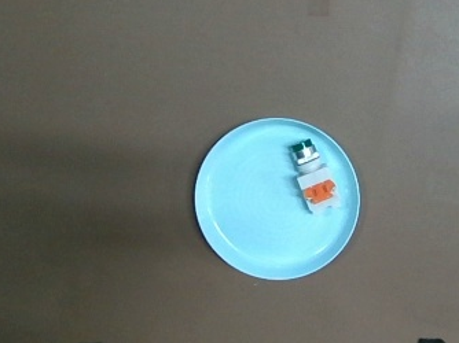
How broad is the light blue plate? Roughly 18.4 centimetres
Give me the range from the camera to the light blue plate. Roughly 61.1 centimetres
